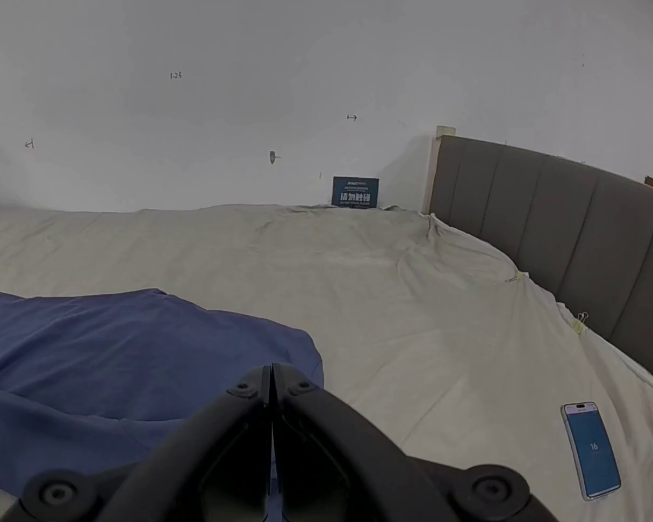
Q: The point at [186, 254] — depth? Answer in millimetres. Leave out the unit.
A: 626
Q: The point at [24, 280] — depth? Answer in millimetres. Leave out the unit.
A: 410
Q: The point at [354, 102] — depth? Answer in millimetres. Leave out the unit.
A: 962
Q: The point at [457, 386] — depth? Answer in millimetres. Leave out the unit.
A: 367
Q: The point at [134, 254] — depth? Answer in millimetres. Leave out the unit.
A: 592
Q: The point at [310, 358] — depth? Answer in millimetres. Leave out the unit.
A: 373
